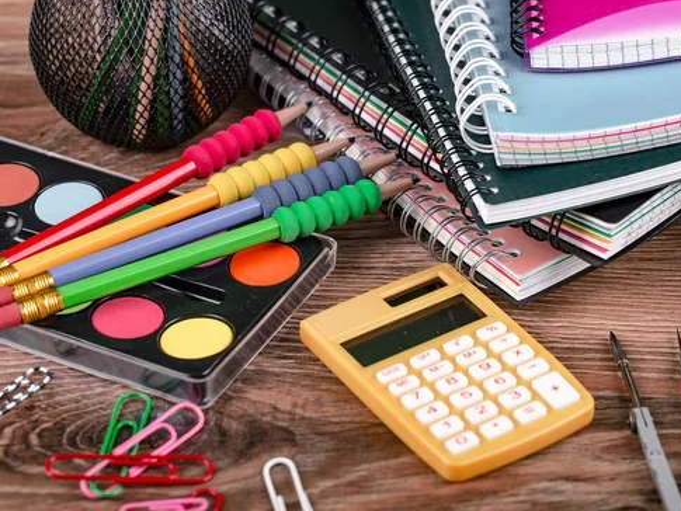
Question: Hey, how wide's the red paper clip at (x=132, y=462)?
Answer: About 0.4 inches.

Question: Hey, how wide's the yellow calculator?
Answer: About 2.2 inches.

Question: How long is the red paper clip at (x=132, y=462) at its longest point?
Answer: About 2.1 inches.

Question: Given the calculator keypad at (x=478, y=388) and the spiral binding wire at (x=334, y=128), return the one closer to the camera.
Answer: The calculator keypad.

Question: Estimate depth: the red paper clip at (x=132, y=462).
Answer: About 24.2 inches.

